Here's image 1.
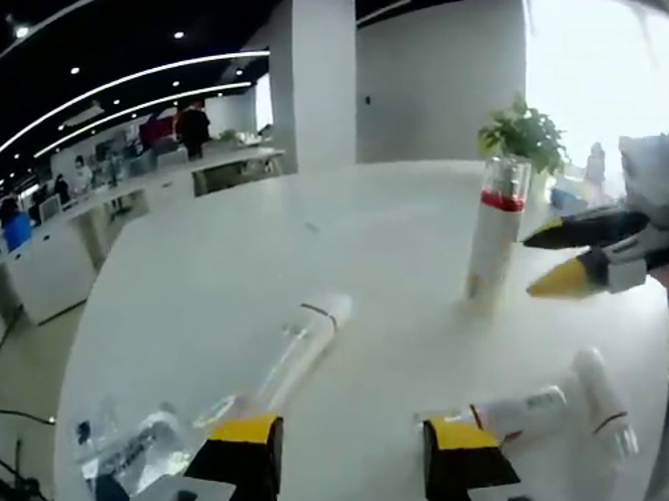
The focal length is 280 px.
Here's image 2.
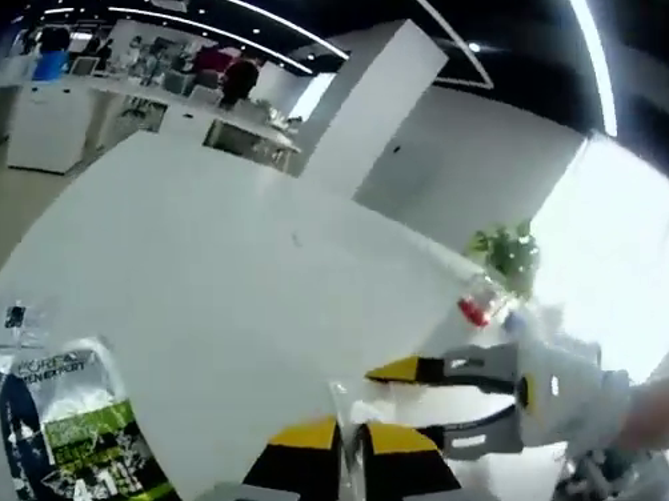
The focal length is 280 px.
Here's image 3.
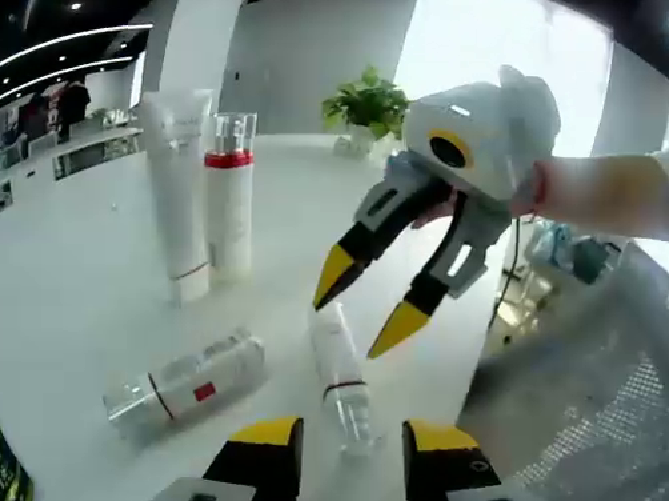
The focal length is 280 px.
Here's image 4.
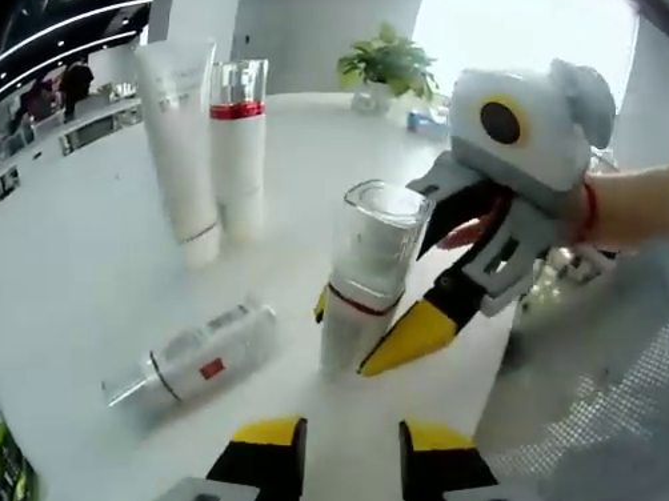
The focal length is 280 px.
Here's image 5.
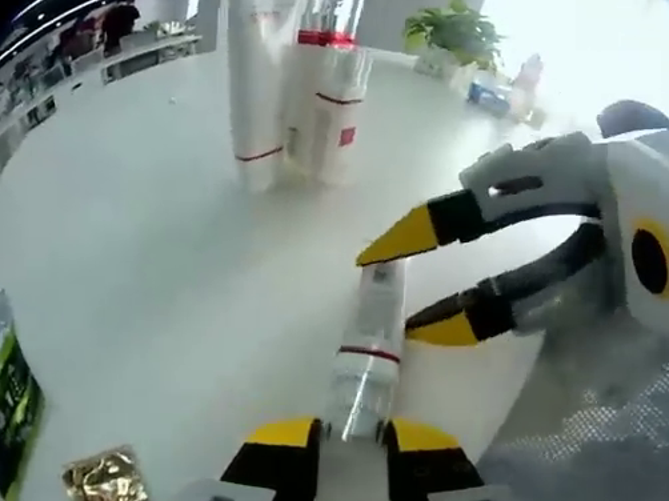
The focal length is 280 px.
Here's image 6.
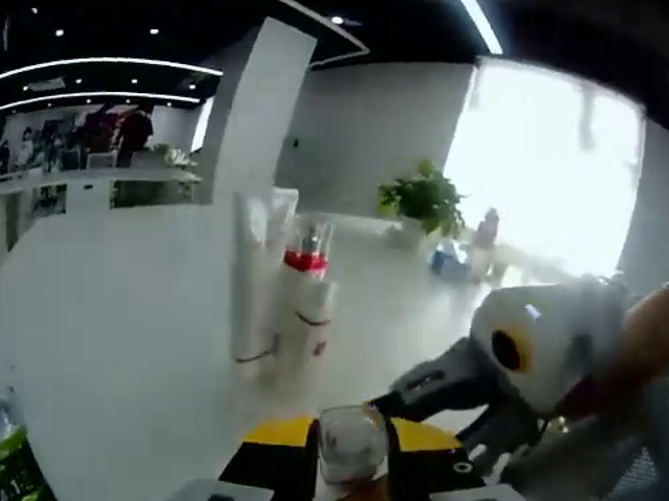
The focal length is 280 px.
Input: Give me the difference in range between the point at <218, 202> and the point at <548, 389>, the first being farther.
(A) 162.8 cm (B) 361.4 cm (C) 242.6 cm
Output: (C)
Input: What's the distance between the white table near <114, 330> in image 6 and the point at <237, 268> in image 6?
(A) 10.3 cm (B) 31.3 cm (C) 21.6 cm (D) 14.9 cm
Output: (C)
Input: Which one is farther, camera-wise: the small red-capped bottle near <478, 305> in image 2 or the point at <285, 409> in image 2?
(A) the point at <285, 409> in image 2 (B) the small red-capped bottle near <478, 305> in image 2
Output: (B)
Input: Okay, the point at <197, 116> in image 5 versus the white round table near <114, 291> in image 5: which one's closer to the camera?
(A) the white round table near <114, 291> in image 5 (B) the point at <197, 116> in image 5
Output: (A)
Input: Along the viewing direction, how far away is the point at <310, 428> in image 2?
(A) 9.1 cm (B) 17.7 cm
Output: (A)
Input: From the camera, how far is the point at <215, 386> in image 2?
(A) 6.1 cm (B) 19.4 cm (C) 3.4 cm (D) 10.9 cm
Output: (B)
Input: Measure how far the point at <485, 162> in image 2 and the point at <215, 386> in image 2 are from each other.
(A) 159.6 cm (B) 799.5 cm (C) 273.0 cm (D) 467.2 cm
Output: (C)
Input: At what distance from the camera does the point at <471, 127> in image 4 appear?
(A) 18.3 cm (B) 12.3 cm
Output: (B)
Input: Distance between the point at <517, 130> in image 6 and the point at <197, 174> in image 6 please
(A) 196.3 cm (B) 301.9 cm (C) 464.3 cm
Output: (B)
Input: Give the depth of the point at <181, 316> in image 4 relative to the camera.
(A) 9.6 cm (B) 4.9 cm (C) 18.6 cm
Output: (C)
